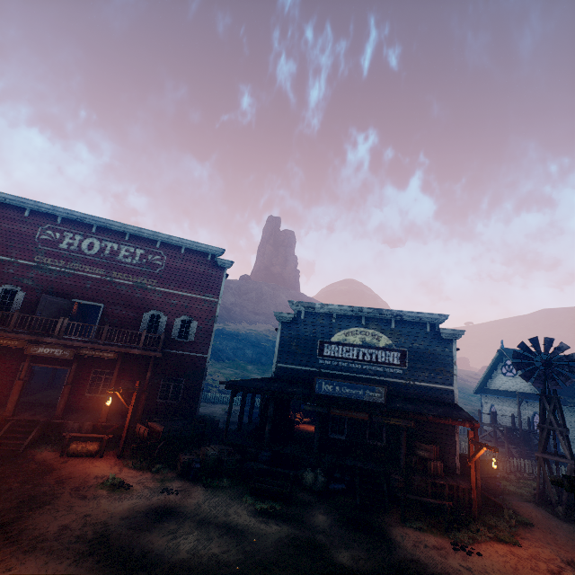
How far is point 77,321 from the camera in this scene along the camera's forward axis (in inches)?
896

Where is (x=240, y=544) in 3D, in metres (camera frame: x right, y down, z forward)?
(-1.33, 7.25, 8.10)

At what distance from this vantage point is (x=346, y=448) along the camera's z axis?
15.3 meters

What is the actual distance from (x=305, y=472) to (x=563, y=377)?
14.1m

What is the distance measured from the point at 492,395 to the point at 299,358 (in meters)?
29.5

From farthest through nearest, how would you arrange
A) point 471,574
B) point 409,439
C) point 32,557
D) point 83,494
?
point 409,439
point 83,494
point 471,574
point 32,557

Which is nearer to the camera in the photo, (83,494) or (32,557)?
(32,557)

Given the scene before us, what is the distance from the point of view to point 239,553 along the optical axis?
25.3ft

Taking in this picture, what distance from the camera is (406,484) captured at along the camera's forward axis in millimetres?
12867

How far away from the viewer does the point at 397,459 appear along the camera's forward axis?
14.8 meters

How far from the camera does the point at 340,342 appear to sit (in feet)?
55.5

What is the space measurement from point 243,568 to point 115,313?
16120 millimetres

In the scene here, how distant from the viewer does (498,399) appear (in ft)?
109

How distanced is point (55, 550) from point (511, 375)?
4266 cm

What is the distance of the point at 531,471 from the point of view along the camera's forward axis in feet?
64.5

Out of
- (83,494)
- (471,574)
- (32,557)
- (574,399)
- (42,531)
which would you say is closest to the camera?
(32,557)

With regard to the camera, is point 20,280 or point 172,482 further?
point 20,280

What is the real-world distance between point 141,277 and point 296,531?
16936 mm

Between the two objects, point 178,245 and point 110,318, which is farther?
point 178,245

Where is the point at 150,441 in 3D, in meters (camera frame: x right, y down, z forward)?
(-6.17, 6.93, 12.94)

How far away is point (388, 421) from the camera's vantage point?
13633 millimetres

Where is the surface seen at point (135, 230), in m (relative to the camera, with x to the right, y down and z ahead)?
(-10.54, -3.95, 19.89)

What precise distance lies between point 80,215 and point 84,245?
6.61 ft
